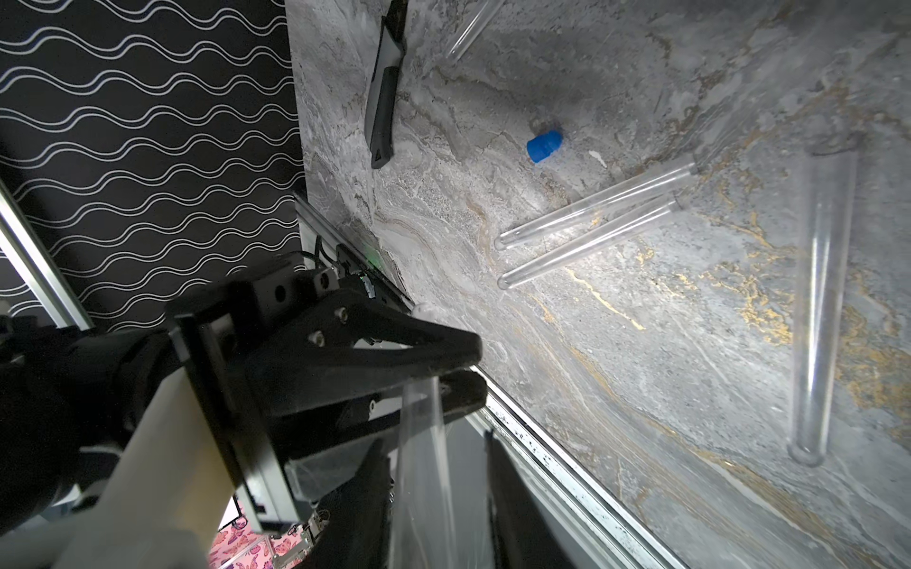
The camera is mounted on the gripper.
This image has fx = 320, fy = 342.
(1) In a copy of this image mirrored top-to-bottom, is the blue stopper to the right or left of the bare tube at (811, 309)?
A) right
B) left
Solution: B
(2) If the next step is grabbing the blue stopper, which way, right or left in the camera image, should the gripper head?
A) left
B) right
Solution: B
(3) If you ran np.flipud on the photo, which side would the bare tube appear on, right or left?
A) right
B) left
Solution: A
